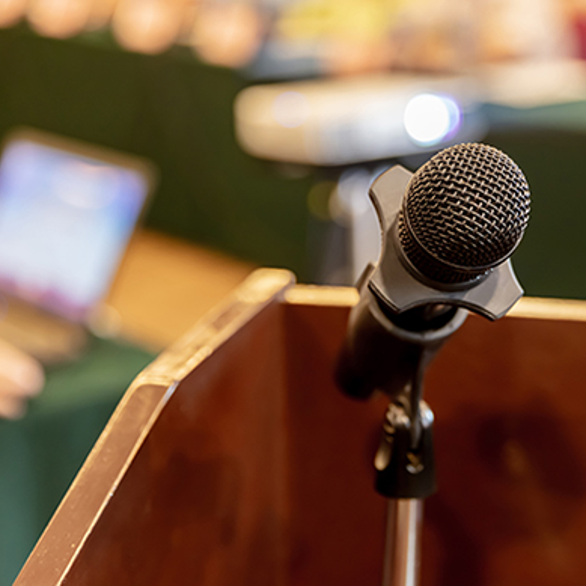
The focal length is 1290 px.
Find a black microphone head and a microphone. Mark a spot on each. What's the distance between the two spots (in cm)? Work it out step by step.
Black microphone head: pixel (463, 213), depth ~ 51.9 cm
Microphone: pixel (433, 267), depth ~ 53.1 cm
Gap across the image ~ 2.5 cm
Depth gap = 53.1 - 51.9 = 1.2 cm
Distance = sqrt(gap across the image**2 + depth gap**2) = sqrt(2.5**2 + 1.2**2) = 2.8 cm
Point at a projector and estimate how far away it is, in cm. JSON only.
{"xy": [357, 118], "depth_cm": 140.1}
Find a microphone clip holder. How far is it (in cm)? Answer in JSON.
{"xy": [405, 454], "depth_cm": 59.1}
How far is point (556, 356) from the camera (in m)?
0.713
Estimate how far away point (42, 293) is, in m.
1.124
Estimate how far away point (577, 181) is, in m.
1.729
